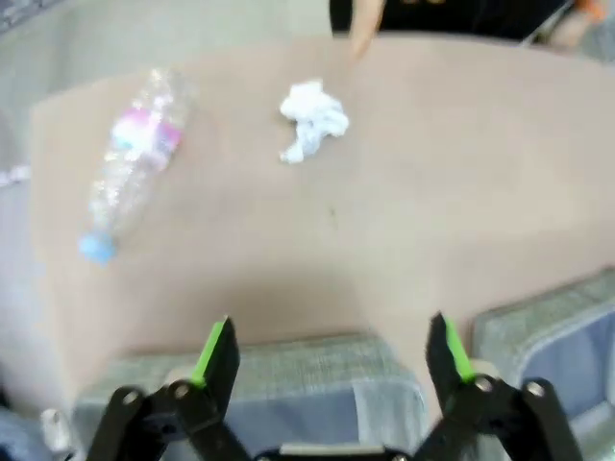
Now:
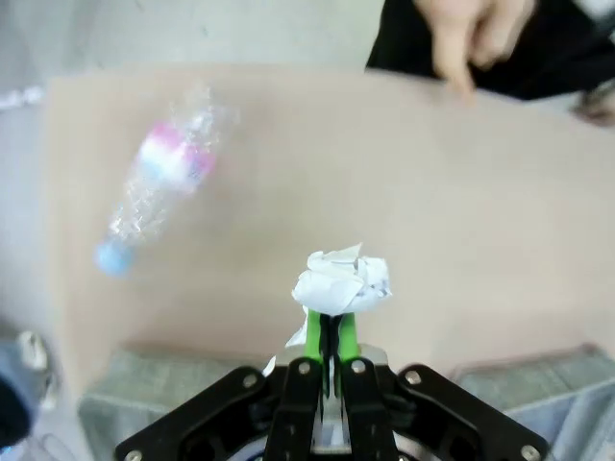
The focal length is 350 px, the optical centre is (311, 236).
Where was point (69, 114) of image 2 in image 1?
[52, 132]
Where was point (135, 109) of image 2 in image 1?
[108, 113]
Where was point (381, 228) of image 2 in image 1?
[351, 171]
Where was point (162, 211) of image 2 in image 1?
[141, 196]
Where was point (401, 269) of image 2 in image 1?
[381, 209]
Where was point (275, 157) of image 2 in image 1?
[237, 127]
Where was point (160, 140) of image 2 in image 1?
[129, 120]
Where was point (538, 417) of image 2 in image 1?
[578, 355]
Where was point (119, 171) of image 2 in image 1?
[100, 170]
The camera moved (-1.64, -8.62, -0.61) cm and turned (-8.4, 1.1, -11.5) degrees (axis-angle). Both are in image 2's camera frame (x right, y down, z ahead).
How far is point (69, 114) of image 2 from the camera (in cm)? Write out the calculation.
Same point in image 1: (52, 132)
Lens distortion: too large to triangulate
Depth ≈ 26.4 cm
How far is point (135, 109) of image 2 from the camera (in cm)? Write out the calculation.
Same point in image 1: (108, 113)
Lens distortion: too large to triangulate
Depth ≈ 26.8 cm
